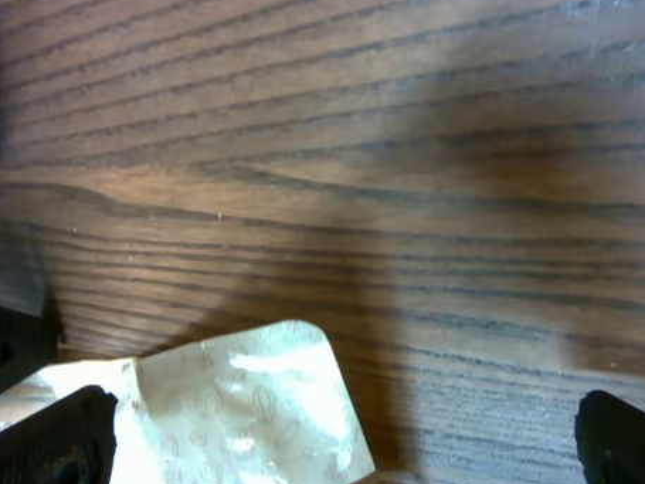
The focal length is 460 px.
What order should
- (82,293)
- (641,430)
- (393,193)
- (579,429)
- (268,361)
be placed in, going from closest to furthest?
(641,430) → (579,429) → (393,193) → (268,361) → (82,293)

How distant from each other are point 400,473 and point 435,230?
0.073 metres

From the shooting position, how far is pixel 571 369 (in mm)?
105

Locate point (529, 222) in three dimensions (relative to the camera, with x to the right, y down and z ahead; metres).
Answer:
(0.047, -0.005, 0.101)

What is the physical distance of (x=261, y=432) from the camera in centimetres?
14.3

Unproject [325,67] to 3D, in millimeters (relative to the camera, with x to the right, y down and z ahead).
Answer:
(1, -42, 112)

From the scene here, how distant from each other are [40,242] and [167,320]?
0.057 metres

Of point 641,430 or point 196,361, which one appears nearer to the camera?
point 641,430

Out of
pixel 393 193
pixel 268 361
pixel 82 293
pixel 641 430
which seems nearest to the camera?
pixel 641 430

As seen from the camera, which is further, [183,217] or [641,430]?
[183,217]

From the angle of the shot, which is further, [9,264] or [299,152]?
[9,264]

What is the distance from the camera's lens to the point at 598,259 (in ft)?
0.318

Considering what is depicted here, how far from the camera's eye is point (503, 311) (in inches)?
4.25

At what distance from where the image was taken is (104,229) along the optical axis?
15.3 centimetres

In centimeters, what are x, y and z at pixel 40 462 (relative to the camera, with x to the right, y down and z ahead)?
(-4.5, 3.5, 7.7)

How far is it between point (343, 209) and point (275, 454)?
3.17 inches

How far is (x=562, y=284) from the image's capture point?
0.101m

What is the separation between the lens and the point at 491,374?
113 mm

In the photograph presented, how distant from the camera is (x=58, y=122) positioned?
15.0cm

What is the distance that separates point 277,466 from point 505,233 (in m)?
0.099

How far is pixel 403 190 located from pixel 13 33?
0.432 ft

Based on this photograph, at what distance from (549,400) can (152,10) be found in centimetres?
14.5

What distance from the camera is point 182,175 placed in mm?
136
